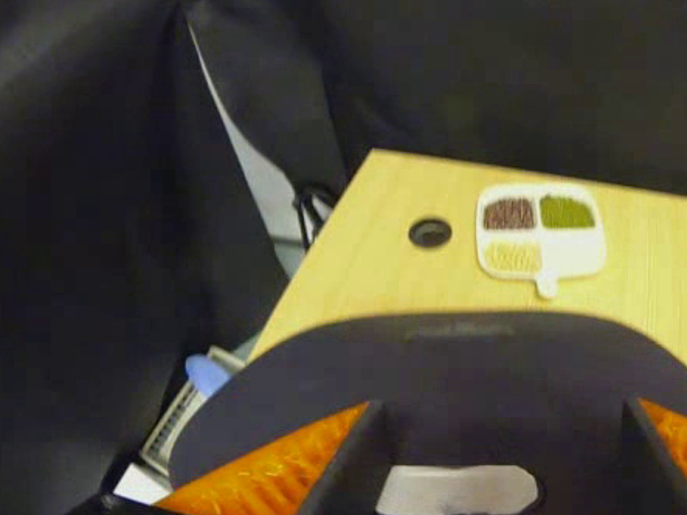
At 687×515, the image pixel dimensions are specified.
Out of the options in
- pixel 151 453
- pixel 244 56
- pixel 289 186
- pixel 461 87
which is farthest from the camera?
pixel 289 186

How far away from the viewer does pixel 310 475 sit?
12.0cm

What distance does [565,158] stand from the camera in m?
0.67

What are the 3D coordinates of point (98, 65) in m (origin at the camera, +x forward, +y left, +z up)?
(0.676, 0.420, 0.317)

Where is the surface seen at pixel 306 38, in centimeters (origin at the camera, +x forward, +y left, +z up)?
(79.5, 8.8, 42.5)

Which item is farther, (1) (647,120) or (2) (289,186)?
(2) (289,186)

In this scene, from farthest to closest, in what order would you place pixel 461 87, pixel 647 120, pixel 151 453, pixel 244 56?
pixel 151 453 > pixel 244 56 > pixel 461 87 > pixel 647 120

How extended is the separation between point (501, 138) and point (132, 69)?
64.1 centimetres

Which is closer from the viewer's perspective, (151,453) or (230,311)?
(151,453)

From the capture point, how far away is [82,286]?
796mm

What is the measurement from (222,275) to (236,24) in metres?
0.68

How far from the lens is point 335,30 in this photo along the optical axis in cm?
70.6

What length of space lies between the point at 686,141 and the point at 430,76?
0.39 metres

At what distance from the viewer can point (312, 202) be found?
1253mm

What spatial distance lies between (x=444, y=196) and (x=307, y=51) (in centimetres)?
42.7

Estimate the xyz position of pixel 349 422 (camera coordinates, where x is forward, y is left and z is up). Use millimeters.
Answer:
(152, 1, -60)

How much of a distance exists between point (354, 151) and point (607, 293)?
643mm

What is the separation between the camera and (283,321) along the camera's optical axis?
601 mm

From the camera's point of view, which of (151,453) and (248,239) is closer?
(151,453)

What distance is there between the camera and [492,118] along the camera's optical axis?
2.232 ft

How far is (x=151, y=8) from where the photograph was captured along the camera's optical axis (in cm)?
72.4

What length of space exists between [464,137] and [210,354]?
86.0 cm

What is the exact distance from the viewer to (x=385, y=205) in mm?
685
